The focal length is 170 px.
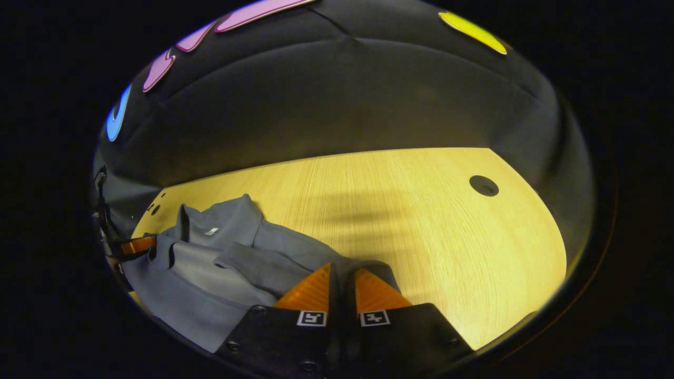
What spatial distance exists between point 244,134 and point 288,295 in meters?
0.296

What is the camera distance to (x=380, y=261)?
151mm

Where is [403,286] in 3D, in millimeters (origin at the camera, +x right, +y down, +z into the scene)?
(62, 99, 129)

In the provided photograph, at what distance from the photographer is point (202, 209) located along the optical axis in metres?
0.257

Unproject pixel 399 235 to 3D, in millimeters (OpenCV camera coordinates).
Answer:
(69, 52, 174)

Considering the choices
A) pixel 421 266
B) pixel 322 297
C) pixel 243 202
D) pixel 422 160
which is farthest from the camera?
pixel 422 160

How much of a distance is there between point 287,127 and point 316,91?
0.089m

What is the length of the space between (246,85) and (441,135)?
0.365 m

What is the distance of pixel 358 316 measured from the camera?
62 mm

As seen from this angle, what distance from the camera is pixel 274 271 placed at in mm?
147

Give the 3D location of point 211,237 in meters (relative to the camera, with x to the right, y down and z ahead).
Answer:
(-0.181, 0.070, 0.184)

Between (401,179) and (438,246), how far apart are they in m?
0.129

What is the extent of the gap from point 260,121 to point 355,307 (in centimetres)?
30.8

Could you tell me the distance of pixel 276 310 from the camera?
6.3 centimetres

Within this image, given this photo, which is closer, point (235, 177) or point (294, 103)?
point (294, 103)

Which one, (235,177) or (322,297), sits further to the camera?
(235,177)

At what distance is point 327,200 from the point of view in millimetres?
231

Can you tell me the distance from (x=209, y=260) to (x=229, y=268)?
5.1 centimetres

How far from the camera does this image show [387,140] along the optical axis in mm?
291

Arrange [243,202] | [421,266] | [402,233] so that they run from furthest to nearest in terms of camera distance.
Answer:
1. [243,202]
2. [402,233]
3. [421,266]

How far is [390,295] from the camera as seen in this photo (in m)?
0.087

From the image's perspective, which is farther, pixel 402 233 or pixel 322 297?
pixel 402 233

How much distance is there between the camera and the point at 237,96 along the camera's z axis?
187 mm
